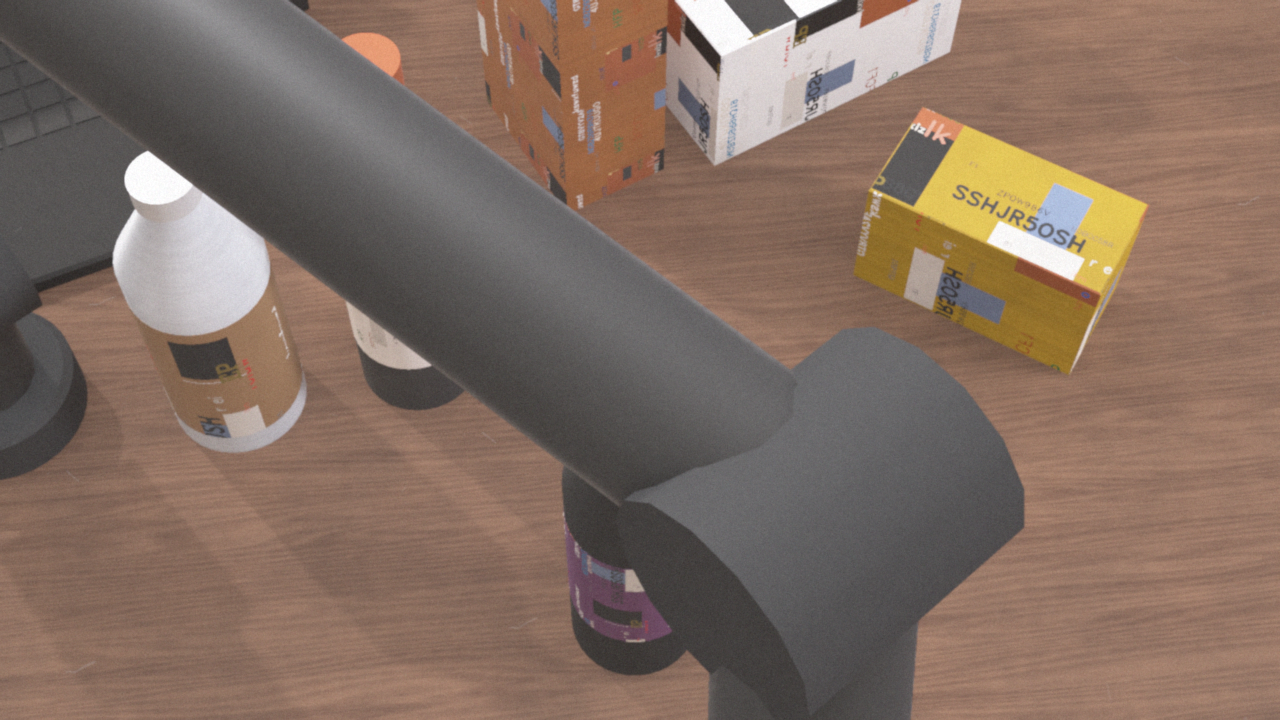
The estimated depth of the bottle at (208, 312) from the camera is 790 millimeters.
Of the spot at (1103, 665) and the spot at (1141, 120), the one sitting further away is the spot at (1141, 120).
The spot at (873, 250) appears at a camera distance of 925 millimeters.
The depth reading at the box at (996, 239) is 872 millimeters.
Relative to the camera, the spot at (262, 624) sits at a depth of 845 millimeters.
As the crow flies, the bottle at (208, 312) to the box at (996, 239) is 376 millimeters.
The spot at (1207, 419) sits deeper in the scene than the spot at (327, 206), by 497 millimeters.
